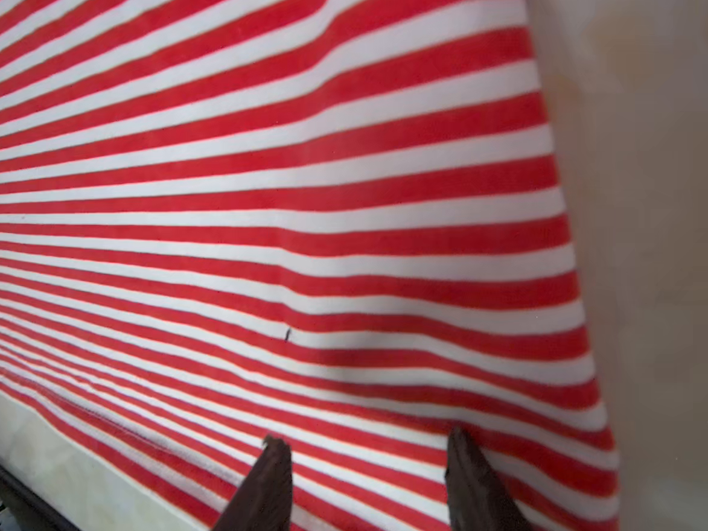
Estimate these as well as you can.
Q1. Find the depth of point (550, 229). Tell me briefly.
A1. Along the camera's viewing axis, point (550, 229) is 68 mm out.

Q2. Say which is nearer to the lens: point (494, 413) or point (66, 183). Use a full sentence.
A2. Looking at point (494, 413) and point (66, 183), the camera sits closer to point (494, 413).

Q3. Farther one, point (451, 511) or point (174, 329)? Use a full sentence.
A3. Given point (451, 511) and point (174, 329), the farther one from the lens is point (174, 329).

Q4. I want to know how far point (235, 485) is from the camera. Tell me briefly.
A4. The scene depth at point (235, 485) is 162 mm.

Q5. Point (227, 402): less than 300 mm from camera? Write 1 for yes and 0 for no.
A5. 1

